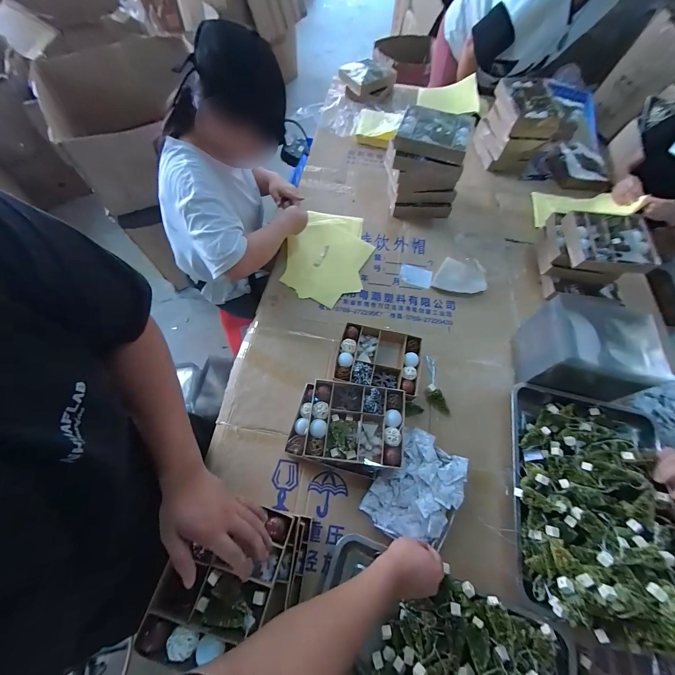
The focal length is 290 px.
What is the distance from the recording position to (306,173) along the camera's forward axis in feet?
3.611

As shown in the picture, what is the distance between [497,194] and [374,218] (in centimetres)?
48.9

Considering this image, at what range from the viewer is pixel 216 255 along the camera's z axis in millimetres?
684

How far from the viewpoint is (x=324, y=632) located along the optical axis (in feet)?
1.126

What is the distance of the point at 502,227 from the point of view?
1.032 metres

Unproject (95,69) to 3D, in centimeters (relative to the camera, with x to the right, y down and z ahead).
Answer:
(-102.9, -113.7, 123.4)

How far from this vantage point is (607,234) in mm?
791

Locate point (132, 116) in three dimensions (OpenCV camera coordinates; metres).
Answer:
(-0.944, -1.017, 1.340)

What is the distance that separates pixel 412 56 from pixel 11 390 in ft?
8.074

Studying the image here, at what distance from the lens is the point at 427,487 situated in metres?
0.610

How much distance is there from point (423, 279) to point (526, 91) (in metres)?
0.743

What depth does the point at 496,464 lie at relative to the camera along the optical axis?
739 mm

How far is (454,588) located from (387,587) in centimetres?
18.9

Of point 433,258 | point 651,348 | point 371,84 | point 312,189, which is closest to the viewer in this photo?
point 651,348

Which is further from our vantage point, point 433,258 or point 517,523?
point 433,258

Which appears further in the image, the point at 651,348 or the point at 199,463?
the point at 651,348

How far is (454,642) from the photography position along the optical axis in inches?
18.22

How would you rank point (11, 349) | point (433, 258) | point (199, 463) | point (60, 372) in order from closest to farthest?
1. point (11, 349)
2. point (60, 372)
3. point (199, 463)
4. point (433, 258)

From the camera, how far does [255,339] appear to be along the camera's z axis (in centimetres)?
79.9

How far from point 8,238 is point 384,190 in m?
1.049

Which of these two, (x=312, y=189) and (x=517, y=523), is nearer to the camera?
(x=517, y=523)

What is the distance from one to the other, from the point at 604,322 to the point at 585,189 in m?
0.721

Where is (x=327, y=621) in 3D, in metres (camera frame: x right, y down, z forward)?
(-0.013, 0.348, 0.355)
